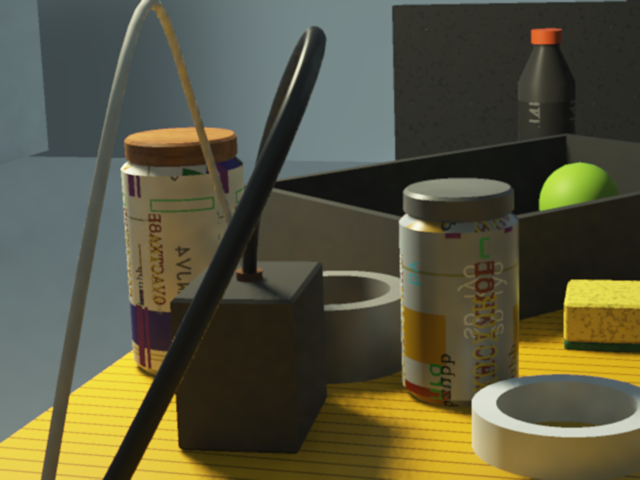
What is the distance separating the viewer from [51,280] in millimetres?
4050

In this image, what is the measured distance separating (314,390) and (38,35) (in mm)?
5848

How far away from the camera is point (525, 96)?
1400 millimetres

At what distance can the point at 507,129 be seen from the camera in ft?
5.483

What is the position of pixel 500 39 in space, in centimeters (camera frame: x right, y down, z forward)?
(21.3, -23.7, 165.0)

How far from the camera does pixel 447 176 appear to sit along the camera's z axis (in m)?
1.278

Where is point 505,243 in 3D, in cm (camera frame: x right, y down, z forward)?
(10.8, 0.2, 81.1)

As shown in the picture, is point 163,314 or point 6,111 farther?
point 6,111

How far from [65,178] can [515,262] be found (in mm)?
5078

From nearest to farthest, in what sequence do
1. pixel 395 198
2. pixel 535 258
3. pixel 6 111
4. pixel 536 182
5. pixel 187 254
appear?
pixel 187 254, pixel 535 258, pixel 395 198, pixel 536 182, pixel 6 111

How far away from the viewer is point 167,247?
875mm

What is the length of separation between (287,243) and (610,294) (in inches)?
11.19

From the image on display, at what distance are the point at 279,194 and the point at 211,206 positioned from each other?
9.54 inches

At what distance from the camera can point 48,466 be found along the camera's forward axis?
445mm

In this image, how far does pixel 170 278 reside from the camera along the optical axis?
0.879 meters

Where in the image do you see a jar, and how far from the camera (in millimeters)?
[458, 288], 806 millimeters

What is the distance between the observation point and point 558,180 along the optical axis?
1200 millimetres

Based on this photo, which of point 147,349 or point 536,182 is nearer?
point 147,349
